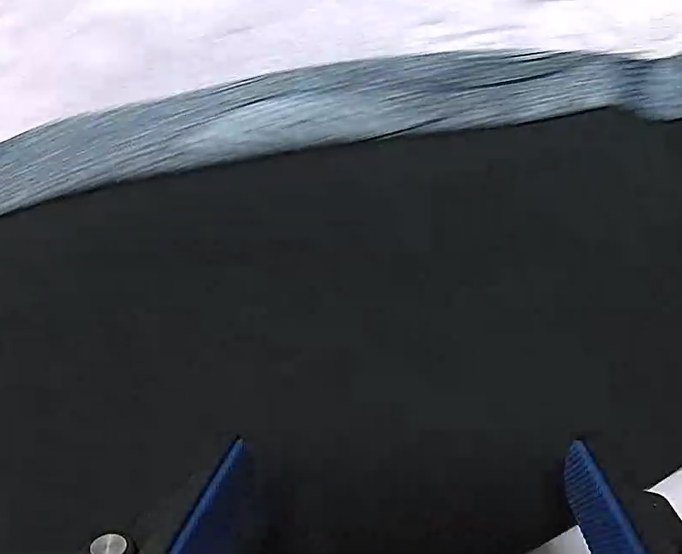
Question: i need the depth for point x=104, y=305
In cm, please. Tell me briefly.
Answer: Roughly 16.1 cm from the viewpoint.

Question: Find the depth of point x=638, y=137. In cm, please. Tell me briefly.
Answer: Looks like 15.7 cm.

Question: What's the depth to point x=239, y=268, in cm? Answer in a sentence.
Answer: I'd estimate 16.0 cm.

